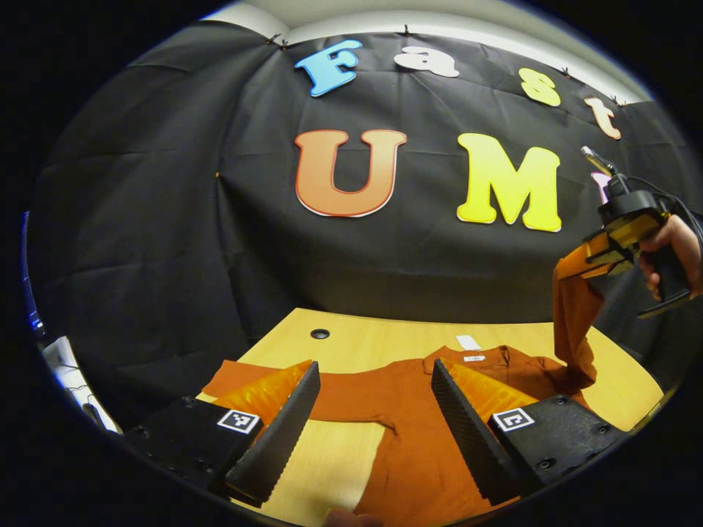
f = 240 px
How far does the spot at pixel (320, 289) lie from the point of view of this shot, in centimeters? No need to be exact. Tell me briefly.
In this image, the depth of the spot at pixel (320, 289) is roughly 72 cm.
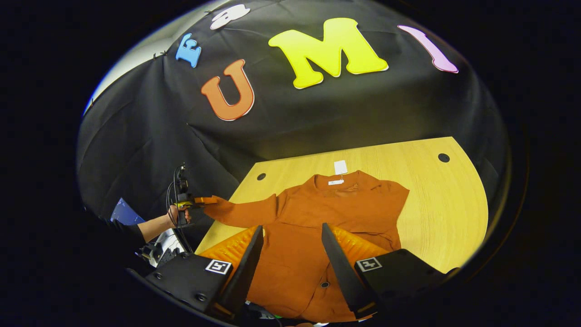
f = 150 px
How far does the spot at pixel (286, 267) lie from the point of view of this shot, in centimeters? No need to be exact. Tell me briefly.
In this image, the depth of the spot at pixel (286, 267) is roughly 32 cm.
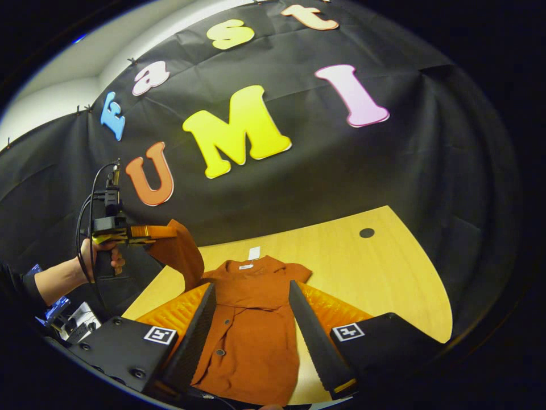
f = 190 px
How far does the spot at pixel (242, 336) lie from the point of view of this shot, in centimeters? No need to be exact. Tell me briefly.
In this image, the depth of the spot at pixel (242, 336) is roughly 34 cm.
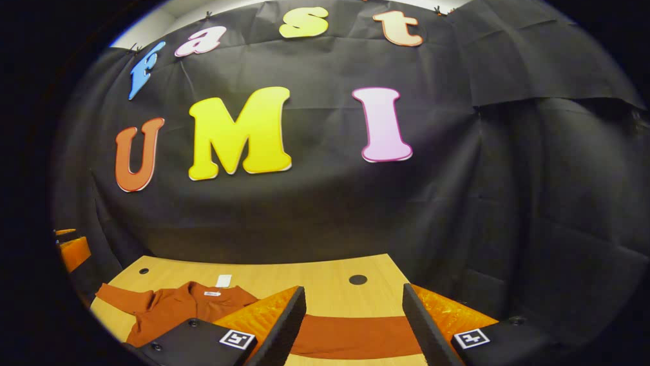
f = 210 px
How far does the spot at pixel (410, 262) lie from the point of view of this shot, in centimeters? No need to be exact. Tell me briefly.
In this image, the depth of the spot at pixel (410, 262) is roughly 71 cm.
